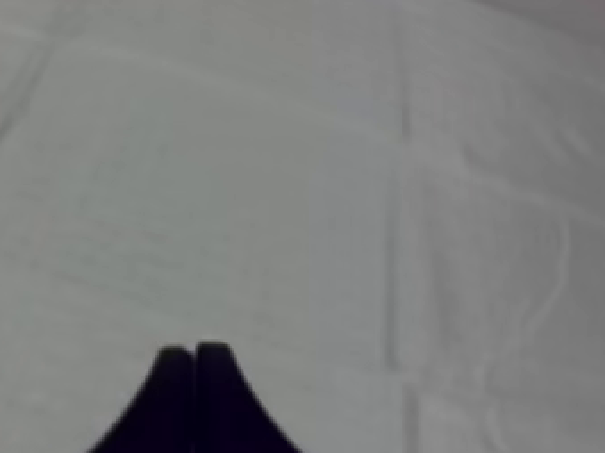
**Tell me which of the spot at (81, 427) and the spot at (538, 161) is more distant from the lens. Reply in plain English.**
Of the pair the spot at (81, 427) and the spot at (538, 161), the one farther out is the spot at (538, 161).

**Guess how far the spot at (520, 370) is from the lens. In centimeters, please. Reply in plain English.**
Along the camera's viewing axis, the spot at (520, 370) is 36.1 cm out.

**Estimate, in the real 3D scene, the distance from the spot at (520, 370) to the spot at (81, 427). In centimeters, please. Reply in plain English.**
From the spot at (520, 370) to the spot at (81, 427) it is 23.1 cm.

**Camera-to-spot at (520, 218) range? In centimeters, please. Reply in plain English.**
In this image, the depth of the spot at (520, 218) is roughly 44.2 cm.

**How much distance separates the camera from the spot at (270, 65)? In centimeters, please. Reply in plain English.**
The depth at the spot at (270, 65) is 46.1 cm.

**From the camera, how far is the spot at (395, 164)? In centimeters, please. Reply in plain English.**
The estimated depth of the spot at (395, 164) from the camera is 43.2 cm.

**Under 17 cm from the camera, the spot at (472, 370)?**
no

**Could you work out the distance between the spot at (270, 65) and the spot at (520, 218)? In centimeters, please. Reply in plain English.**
The spot at (270, 65) and the spot at (520, 218) sit about 19.6 cm from each other.

